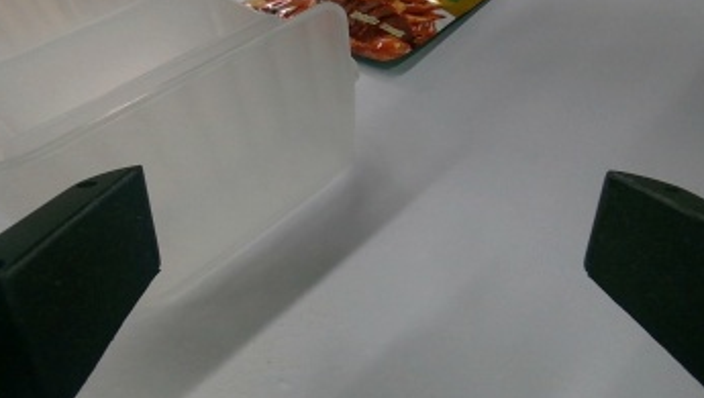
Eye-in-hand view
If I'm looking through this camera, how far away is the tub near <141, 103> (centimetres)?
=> 12.2 cm
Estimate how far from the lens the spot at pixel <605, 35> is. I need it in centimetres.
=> 28.7 cm
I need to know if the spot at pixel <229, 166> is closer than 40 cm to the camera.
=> yes
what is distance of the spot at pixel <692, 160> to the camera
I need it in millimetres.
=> 210 mm
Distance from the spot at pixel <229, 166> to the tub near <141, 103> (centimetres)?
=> 4.3 cm
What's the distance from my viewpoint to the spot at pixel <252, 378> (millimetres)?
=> 158 mm
